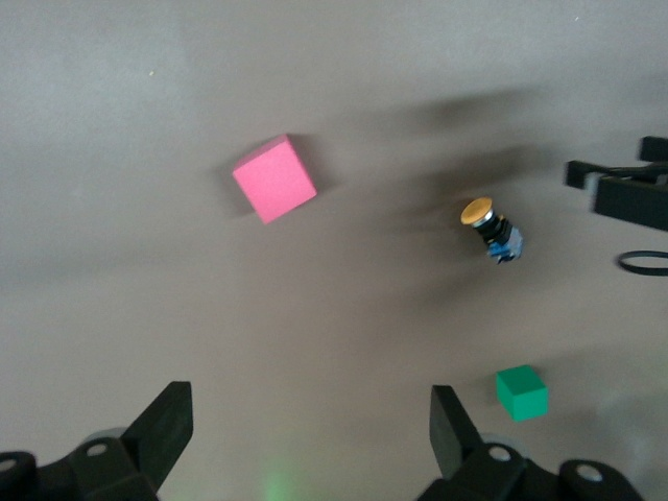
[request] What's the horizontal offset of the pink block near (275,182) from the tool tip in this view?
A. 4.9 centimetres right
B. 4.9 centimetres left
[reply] B
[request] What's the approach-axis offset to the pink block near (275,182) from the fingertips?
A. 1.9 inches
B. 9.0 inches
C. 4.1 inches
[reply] B
